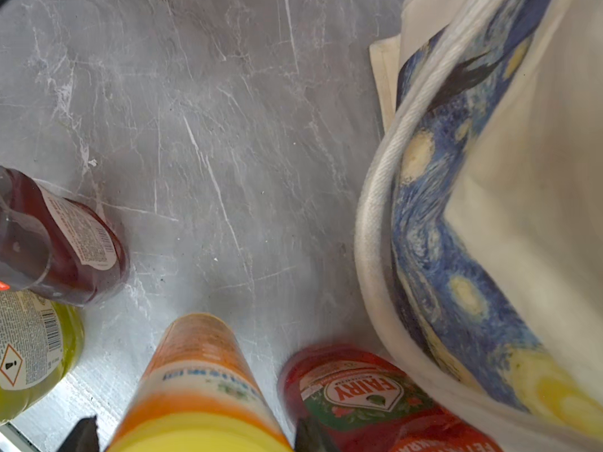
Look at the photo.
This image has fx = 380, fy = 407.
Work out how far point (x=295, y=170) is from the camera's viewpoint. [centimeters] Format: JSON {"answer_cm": 35.5}
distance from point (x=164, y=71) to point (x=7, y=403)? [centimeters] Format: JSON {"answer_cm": 28.2}
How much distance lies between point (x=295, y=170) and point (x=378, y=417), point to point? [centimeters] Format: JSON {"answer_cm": 20.3}
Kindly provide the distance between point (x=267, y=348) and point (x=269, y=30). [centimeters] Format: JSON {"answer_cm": 27.7}
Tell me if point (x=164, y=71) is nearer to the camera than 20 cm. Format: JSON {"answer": false}
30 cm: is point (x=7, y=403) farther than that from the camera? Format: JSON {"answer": false}
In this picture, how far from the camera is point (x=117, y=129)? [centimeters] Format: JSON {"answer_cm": 31.6}
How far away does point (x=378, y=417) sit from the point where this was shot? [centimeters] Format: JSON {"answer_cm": 21.7}
